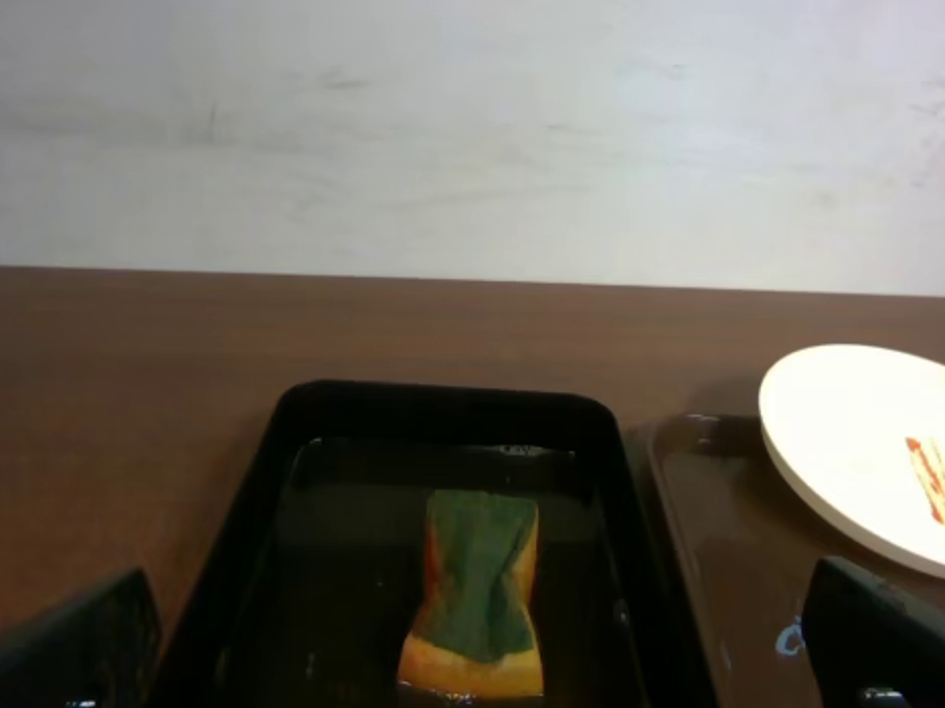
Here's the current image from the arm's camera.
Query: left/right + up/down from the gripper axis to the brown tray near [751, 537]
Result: 143 millimetres to the right, 165 millimetres down.
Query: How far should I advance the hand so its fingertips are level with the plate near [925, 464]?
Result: 260 millimetres.
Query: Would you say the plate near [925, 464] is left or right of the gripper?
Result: Right.
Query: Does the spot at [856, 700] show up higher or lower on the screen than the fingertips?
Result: Lower.
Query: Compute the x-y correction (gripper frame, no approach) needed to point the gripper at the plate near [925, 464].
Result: 268 millimetres to the right, 156 millimetres down.
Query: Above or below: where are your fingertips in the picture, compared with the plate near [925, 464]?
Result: Below.
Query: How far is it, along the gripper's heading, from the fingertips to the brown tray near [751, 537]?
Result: 205 millimetres.
